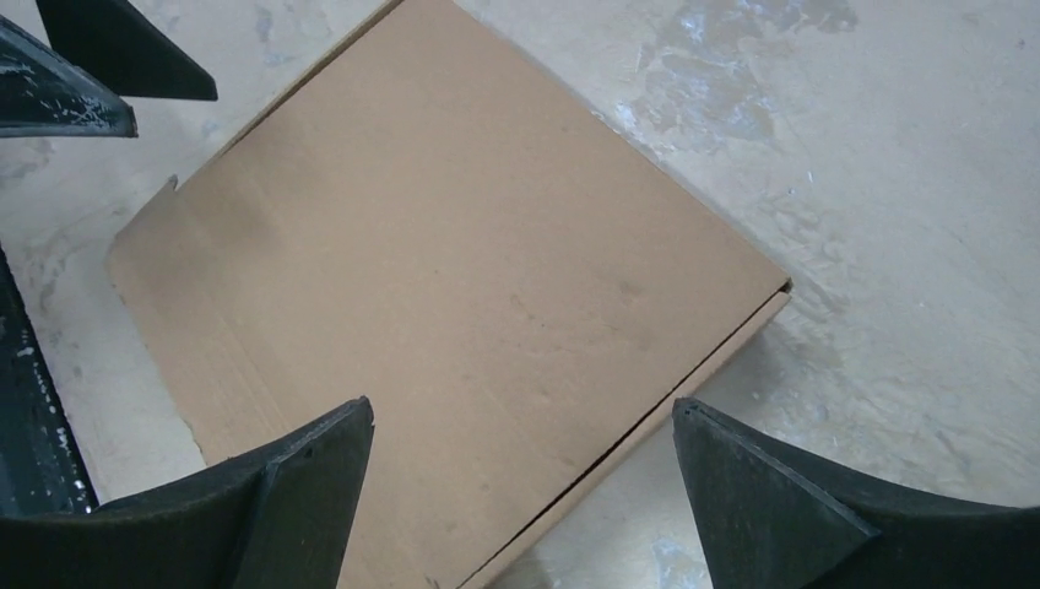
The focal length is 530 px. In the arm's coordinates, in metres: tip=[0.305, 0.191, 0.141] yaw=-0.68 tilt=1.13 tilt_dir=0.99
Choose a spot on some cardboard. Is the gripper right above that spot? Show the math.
Cardboard: at (431, 252)
Going straight down, the gripper lands at: (560, 417)
Offset right in the picture ~ -0.058 m
Offset up in the picture ~ 0.075 m
Picture right, in the arm's axes = (cos(yaw), sin(yaw)) = (cos(-0.68), sin(-0.68)) = (0.778, -0.629)
Picture up, in the arm's axes = (-sin(yaw), cos(yaw)) = (0.629, 0.778)
Move = offset right * picture right + offset up * picture up = -0.058 * (0.778, -0.629) + 0.075 * (0.629, 0.778) = (0.002, 0.095) m
New position = tip + move = (0.305, 0.191) + (0.002, 0.095) = (0.307, 0.286) m
Length of the move = sqrt(0.002**2 + 0.095**2) = 0.095 m
Lined up (within 0.02 m)? 0.095 >= 0.02, so no
